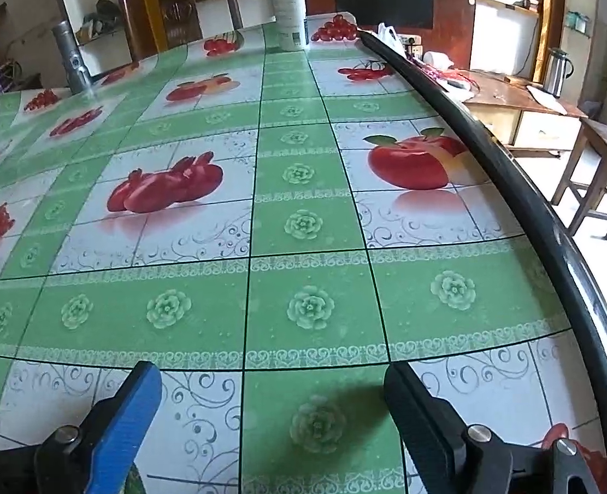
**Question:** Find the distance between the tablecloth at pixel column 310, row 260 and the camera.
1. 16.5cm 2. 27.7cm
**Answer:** 1

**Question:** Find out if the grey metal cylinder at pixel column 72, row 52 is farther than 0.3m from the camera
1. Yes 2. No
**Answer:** 1

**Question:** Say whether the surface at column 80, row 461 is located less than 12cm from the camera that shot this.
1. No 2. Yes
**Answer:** 2

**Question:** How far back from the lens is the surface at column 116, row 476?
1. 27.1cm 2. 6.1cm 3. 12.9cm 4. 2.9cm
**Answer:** 2

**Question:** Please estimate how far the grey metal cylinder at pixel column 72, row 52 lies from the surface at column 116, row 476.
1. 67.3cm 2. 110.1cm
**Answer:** 1

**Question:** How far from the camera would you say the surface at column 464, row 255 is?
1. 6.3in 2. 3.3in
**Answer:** 1

